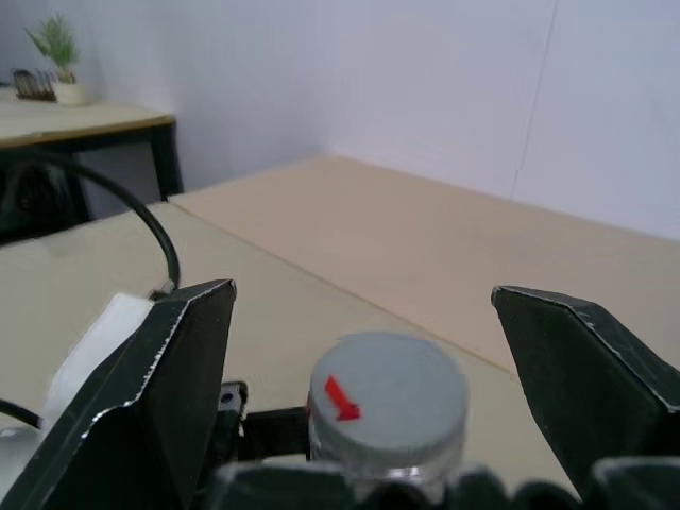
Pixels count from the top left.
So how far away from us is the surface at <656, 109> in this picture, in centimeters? 56.1cm
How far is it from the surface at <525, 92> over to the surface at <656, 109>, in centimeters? 17.5cm
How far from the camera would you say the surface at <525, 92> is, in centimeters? 65.4cm
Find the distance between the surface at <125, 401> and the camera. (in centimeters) 5.7cm
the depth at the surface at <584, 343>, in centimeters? 7.0cm
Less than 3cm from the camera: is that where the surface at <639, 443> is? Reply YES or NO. NO
